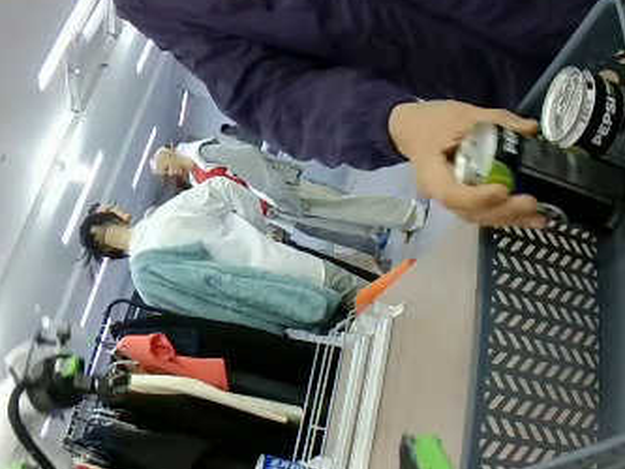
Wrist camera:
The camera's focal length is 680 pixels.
The nearer to the camera, of the point at <447, 267> and the point at <393, 329>, is the point at <447, 267>.
Seen from the camera, the point at <342, 430> lies at a depth of 1167 mm.
The camera depth at the point at <389, 40> is 689 mm.
Compared with the point at <503, 304>, the point at <449, 51> is farther from the lens by 171 mm.
